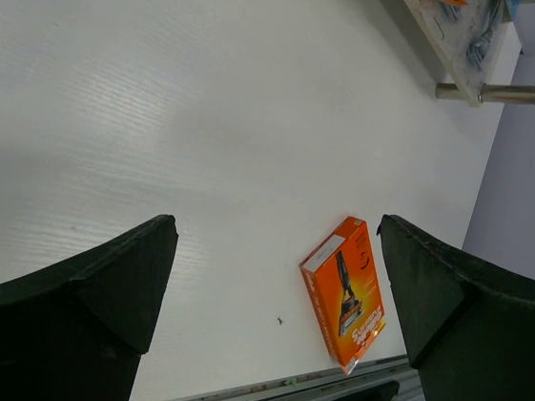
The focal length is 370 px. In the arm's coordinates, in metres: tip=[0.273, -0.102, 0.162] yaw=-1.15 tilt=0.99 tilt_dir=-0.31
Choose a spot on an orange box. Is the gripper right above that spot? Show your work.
Orange box: pixel (339, 274)
Where the gripper would land: (124, 170)
Error right in the picture ~ 0.223 m
Error up in the picture ~ -0.152 m
Picture right, in the arm's axes = (cos(yaw), sin(yaw)) = (cos(-1.15), sin(-1.15)) = (0.408, -0.913)
Picture up, in the arm's axes = (-sin(yaw), cos(yaw)) = (0.913, 0.408)
Move = error right * picture right + error up * picture up = 0.223 * (0.408, -0.913) + (-0.152) * (0.913, 0.408) = (-0.048, -0.266) m
Goal = tip + move = (0.273, -0.102) + (-0.048, -0.266) = (0.225, -0.368) m
Distance to move = sqrt((-0.048)**2 + (-0.266)**2) = 0.270 m
Lined up (within 0.02 m)? 0.270 >= 0.02, so no
